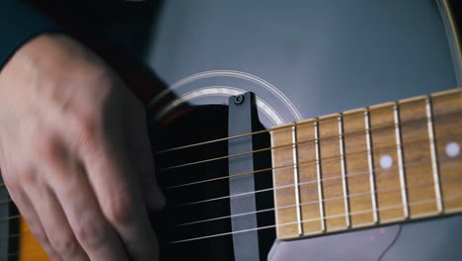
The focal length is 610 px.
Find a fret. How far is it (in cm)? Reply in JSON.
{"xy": [418, 157], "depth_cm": 28.4}
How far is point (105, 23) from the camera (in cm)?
40.9
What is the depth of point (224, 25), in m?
0.369
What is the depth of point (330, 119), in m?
0.309
